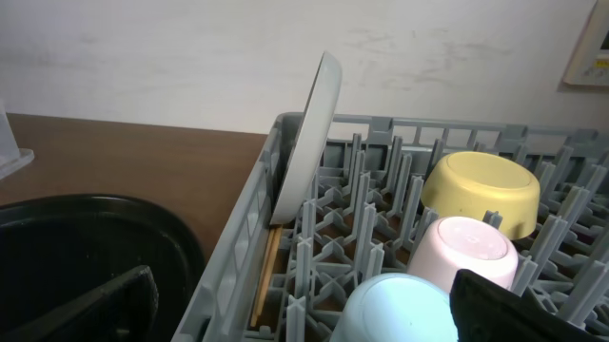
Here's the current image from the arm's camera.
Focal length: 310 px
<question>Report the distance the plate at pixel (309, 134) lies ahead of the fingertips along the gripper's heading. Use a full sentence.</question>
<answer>The remaining forward travel before the fingers are even with the plate is 17.1 cm.</answer>
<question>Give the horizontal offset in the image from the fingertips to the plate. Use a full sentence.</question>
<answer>The TCP must translate sideways to align with the plate, by 0.5 cm right.</answer>
